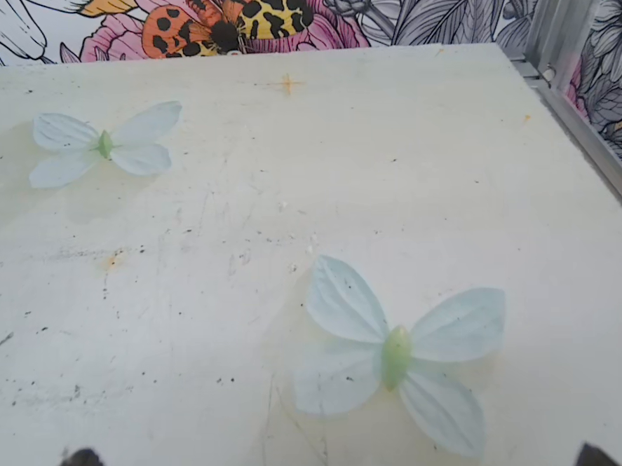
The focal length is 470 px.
Give me the range from the camera to point 221,179. Round it.

0.31 m

depth from camera for the printed butterfly located at 396,353
Round it.

0.23 m

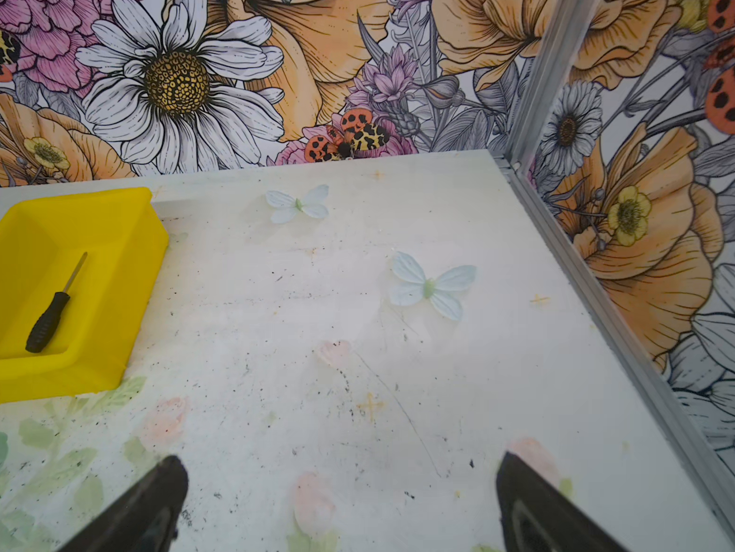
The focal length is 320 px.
Give me the range from the camera to point 377,374. Round it.

0.32 m

depth from camera for the bin located at 19,379
Round it.

0.24 m

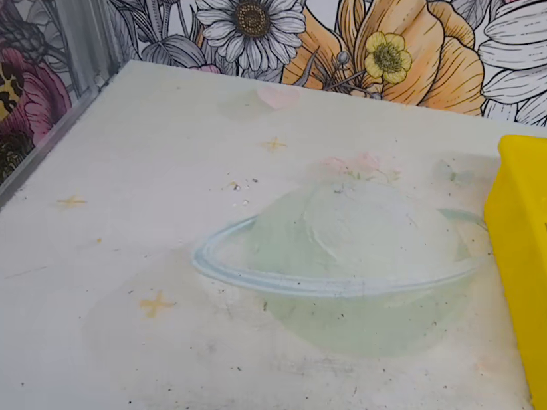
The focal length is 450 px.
Give me the range from the camera to point 17,141. Round it.

0.53 m

depth from camera for point 185,126
Round it.

0.52 m

